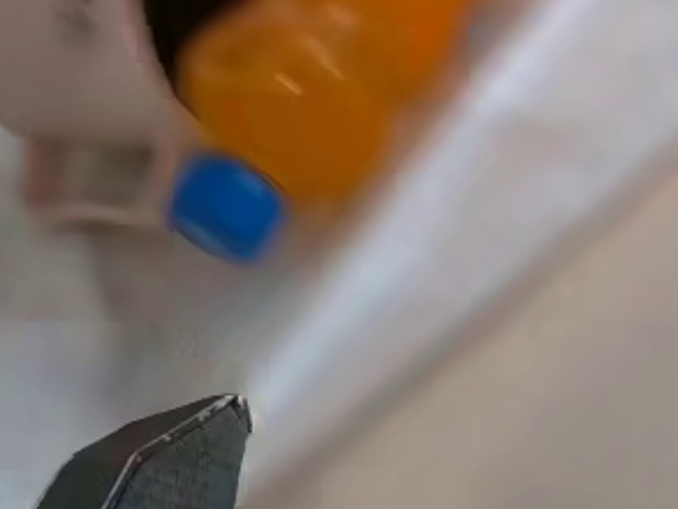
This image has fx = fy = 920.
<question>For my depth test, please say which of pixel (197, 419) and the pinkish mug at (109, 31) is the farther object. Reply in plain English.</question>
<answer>Of the pair pixel (197, 419) and the pinkish mug at (109, 31), the one farther out is the pinkish mug at (109, 31).</answer>
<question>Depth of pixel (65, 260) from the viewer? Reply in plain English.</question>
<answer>The estimated depth of pixel (65, 260) from the camera is 24.0 centimetres.</answer>
